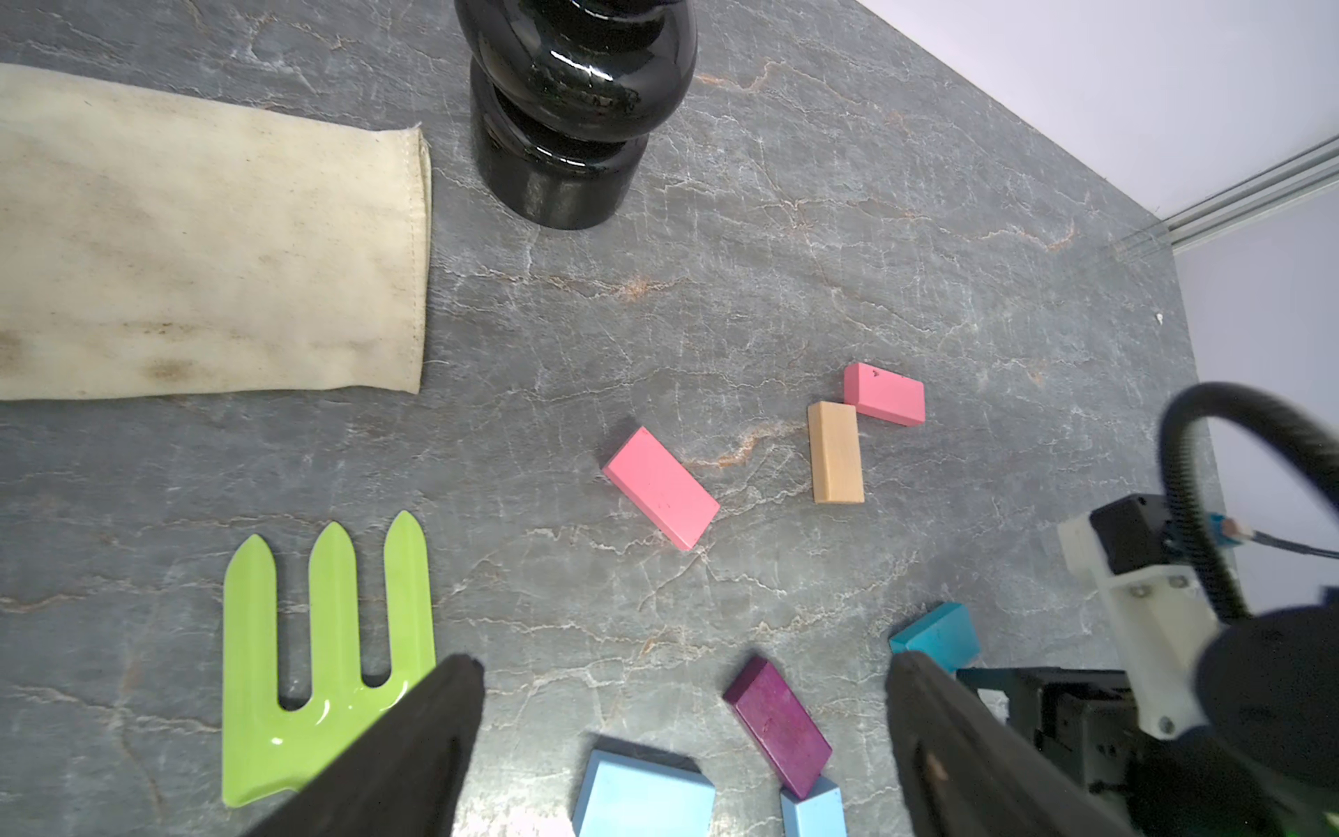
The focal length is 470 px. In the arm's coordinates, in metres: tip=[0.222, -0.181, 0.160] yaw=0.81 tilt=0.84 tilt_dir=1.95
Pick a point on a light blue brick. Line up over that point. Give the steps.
Light blue brick: pixel (639, 797)
Going straight down, the gripper lands at: (544, 606)
Offset right in the image ≈ 0.044 m
Offset up in the image ≈ -0.075 m
Image right, in the arm's axes = (cos(yaw), sin(yaw)) = (cos(0.81), sin(0.81)) = (0.689, 0.724)
Image up, in the arm's axes = (-sin(yaw), cos(yaw)) = (-0.724, 0.689)
Move = offset right · image right + offset up · image up = 0.044 · (0.689, 0.724) + (-0.075) · (-0.724, 0.689) = (0.085, -0.020) m
Target = tip + move = (0.222, -0.181) + (0.085, -0.020) = (0.307, -0.201) m
Distance to move = √(0.085² + (-0.020)²) = 0.087 m
Lined up to begin with (within 0.02 m)? 0.087 ≥ 0.02, so no
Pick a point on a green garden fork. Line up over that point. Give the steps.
Green garden fork: pixel (281, 745)
Going straight down, the gripper lands at: (544, 606)
Offset right in the image ≈ -0.094 m
Offset up in the image ≈ -0.042 m
Image right, in the arm's axes = (cos(yaw), sin(yaw)) = (cos(0.81), sin(0.81)) = (0.689, 0.724)
Image up, in the arm's axes = (-sin(yaw), cos(yaw)) = (-0.724, 0.689)
Move = offset right · image right + offset up · image up = -0.094 · (0.689, 0.724) + (-0.042) · (-0.724, 0.689) = (-0.034, -0.097) m
Target = tip + move = (0.222, -0.181) + (-0.034, -0.097) = (0.188, -0.278) m
Distance to move = √((-0.034)² + (-0.097)²) = 0.103 m
Lined up to begin with (within 0.02 m)? 0.103 ≥ 0.02, so no
